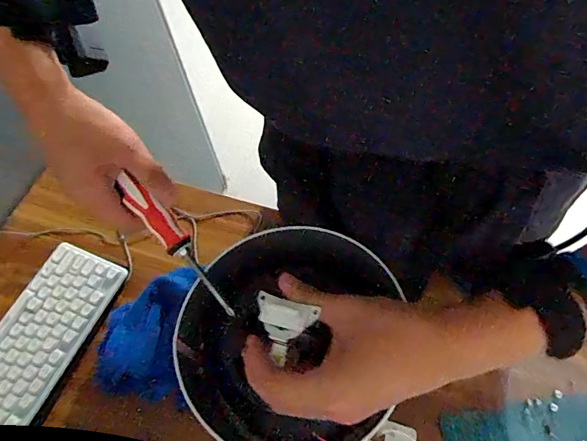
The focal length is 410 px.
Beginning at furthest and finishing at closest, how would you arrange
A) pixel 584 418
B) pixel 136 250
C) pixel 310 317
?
1. pixel 136 250
2. pixel 584 418
3. pixel 310 317

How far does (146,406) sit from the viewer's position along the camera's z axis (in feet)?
1.621

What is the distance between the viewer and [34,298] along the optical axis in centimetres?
59.5

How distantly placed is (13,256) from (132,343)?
1.143 ft

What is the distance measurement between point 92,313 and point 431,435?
0.473 meters

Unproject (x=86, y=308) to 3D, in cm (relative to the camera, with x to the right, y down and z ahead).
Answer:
(-28.9, 12.3, 57.8)

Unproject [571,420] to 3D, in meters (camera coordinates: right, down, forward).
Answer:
(0.337, 0.242, 0.500)

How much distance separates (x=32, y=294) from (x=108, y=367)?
211mm

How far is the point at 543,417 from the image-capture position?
50.2cm

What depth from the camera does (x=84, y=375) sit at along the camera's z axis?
56.2 cm

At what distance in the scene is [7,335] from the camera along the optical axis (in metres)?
0.576

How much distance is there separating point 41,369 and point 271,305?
408mm

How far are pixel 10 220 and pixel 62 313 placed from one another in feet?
0.829

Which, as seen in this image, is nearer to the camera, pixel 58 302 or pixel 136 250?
pixel 58 302

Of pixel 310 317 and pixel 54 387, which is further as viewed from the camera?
pixel 54 387

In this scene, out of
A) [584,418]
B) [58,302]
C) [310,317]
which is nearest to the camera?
[310,317]

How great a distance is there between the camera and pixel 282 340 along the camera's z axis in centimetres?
31.7

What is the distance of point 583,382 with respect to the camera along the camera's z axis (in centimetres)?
51.7

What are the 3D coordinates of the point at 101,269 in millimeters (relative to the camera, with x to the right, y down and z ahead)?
(-282, 72, 608)

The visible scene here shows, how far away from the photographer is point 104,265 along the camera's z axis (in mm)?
609

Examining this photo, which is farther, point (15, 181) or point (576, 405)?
point (15, 181)

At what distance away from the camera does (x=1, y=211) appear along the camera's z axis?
0.685m

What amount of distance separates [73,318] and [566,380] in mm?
651
